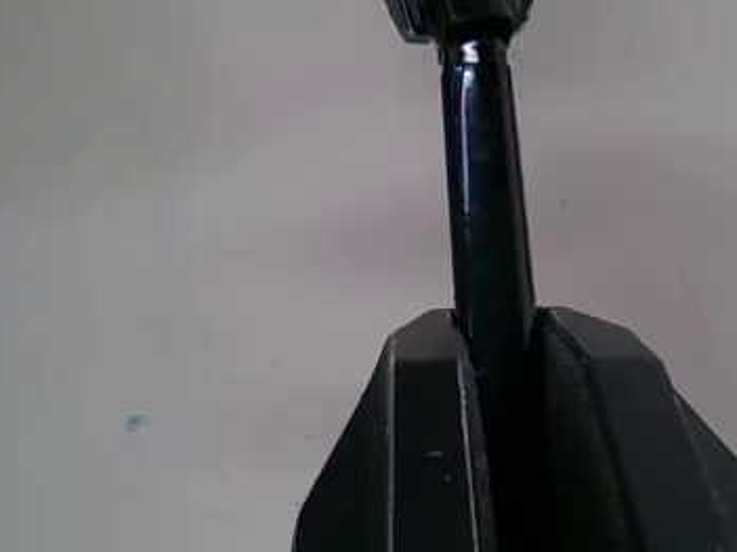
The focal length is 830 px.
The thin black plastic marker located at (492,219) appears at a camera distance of 3.8 in.
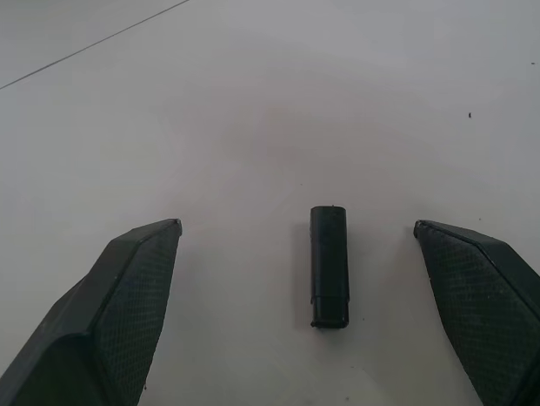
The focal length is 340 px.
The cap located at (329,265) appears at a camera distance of 3.7 in.
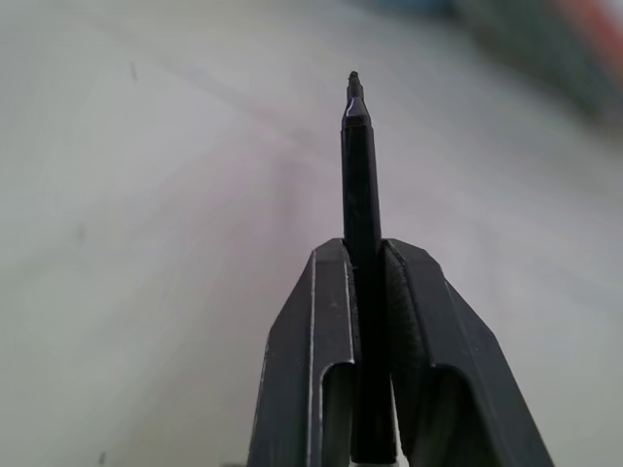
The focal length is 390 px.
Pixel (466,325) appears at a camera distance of 2.5 in.
